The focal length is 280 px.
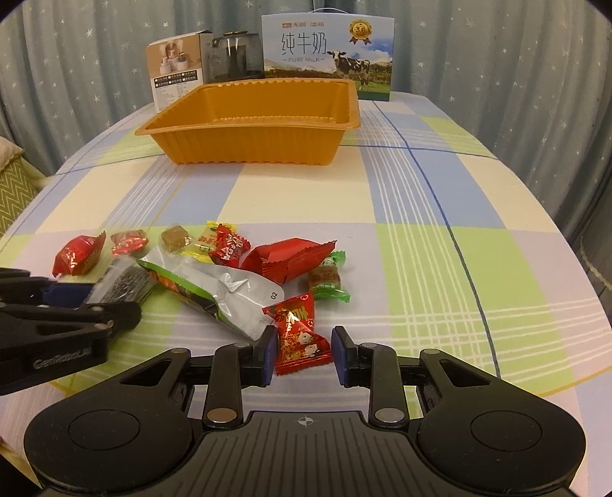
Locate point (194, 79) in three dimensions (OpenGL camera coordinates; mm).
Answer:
(-252, 418, -510)

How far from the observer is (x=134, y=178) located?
33.1 cm

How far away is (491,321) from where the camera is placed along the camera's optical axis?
17.5 centimetres

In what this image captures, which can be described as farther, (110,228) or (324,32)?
(324,32)

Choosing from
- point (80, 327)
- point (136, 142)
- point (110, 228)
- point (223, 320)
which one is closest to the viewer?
point (80, 327)

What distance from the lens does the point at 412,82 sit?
65.1 centimetres

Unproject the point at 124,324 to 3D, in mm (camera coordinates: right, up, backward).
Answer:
(-116, -38, -153)

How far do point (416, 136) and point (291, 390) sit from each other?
1.358 ft

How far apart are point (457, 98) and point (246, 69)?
61.9 centimetres

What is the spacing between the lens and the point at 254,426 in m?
0.05

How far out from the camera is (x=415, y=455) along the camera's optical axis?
4.3 cm

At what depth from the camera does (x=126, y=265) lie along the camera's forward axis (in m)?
0.19

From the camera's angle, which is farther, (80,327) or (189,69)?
(189,69)

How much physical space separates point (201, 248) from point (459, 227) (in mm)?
236

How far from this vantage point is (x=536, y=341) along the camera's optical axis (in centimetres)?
15.8

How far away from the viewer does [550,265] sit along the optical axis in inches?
8.23

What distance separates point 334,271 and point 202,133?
0.752 feet

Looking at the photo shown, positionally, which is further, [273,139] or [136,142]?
[136,142]

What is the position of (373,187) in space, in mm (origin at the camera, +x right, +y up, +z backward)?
(72, 83, -294)

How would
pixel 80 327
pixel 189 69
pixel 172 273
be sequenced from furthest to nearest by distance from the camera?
1. pixel 189 69
2. pixel 172 273
3. pixel 80 327

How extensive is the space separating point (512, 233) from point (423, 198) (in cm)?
10.7

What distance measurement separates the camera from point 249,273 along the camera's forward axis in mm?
169

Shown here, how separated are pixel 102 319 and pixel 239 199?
189 mm
